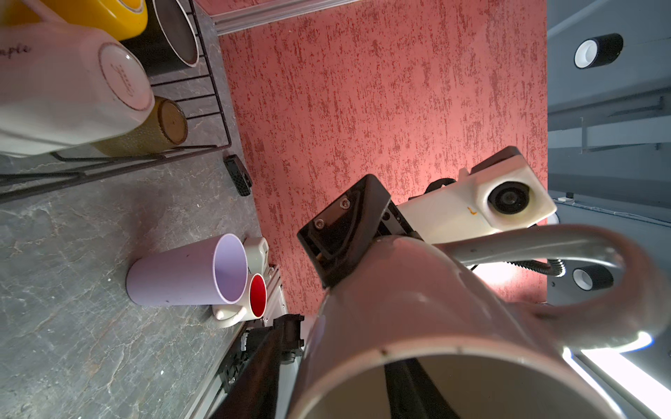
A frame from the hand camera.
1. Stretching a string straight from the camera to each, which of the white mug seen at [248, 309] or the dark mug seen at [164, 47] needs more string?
The white mug
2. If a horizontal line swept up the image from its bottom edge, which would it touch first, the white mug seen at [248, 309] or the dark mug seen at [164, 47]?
The white mug
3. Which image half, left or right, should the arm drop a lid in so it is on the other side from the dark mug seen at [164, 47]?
Right
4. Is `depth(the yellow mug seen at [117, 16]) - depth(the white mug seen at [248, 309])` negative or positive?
Negative
